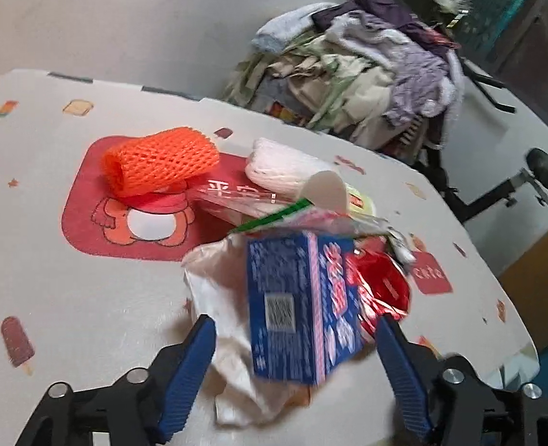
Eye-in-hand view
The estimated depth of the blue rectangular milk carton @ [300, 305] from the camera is 5.8in.
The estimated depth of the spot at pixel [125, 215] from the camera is 9.6in.
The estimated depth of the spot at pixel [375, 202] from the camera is 18.1in.
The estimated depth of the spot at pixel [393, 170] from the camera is 24.2in.
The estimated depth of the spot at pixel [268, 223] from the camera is 6.3in.
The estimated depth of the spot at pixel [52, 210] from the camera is 8.2in.
